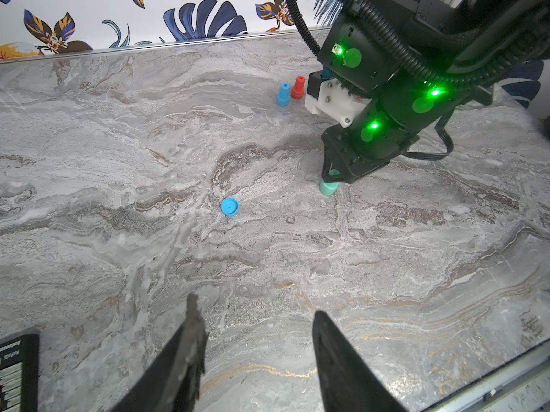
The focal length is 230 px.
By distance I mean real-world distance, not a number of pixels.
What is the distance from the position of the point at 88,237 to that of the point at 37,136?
0.711 ft

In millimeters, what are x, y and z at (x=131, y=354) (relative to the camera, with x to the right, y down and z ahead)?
(-165, 160, 263)

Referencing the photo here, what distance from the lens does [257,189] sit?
0.379 m

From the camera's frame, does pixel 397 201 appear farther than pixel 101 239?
Yes

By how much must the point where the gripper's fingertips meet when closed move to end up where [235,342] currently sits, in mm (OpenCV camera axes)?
(-42, 109, 188)

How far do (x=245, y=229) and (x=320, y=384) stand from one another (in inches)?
10.44

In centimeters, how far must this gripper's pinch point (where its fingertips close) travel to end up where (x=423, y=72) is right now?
20.8

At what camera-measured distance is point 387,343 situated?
312 millimetres

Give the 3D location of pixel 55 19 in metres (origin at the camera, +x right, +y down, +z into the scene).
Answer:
(-0.451, -0.359, 0.424)

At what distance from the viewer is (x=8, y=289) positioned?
0.268 meters

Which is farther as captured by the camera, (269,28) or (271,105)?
(269,28)

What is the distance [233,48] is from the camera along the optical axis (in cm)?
53.2

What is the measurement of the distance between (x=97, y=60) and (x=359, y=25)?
548mm

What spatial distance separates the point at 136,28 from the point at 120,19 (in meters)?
0.032

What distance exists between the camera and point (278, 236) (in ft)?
1.151

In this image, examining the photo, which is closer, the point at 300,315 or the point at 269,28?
the point at 300,315

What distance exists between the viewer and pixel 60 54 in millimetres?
456

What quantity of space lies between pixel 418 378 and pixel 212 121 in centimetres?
46.8

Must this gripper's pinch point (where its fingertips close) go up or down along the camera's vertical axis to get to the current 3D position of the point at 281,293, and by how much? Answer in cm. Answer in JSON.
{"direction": "down", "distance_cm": 6.4}

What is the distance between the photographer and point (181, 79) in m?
0.467

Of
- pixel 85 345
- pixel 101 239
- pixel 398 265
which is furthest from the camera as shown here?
pixel 398 265

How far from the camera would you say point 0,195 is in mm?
313

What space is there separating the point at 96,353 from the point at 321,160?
405 millimetres

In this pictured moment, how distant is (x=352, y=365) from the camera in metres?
0.069

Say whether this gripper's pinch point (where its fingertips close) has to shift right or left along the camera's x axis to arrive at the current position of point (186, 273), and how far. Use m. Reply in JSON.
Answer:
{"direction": "left", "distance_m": 0.113}

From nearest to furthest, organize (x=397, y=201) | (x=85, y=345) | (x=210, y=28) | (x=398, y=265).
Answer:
(x=85, y=345), (x=398, y=265), (x=397, y=201), (x=210, y=28)

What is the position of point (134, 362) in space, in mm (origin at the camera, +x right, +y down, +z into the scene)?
(-160, 167, 261)
